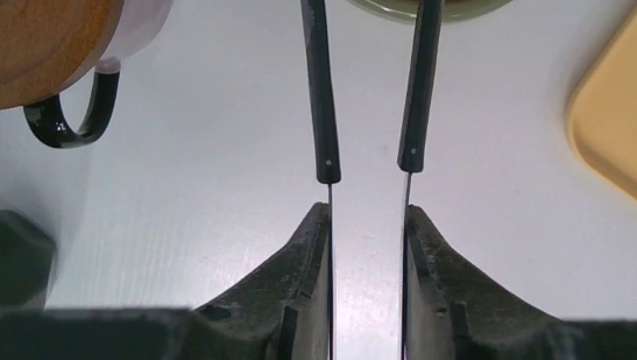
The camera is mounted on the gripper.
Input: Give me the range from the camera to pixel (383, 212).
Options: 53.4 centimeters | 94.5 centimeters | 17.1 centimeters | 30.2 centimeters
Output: 30.2 centimeters
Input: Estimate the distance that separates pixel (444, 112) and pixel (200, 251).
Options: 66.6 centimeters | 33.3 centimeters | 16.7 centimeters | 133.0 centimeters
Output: 16.7 centimeters
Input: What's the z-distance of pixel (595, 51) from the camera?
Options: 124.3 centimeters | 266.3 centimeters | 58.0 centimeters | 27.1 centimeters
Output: 27.1 centimeters
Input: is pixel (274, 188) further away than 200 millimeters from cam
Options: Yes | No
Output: Yes
